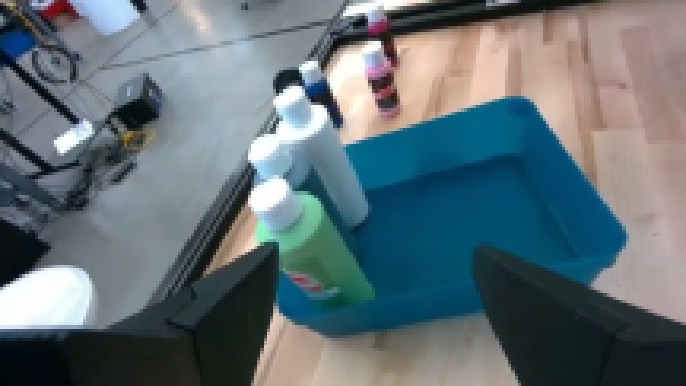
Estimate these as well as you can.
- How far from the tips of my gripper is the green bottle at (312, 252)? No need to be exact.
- 123 mm
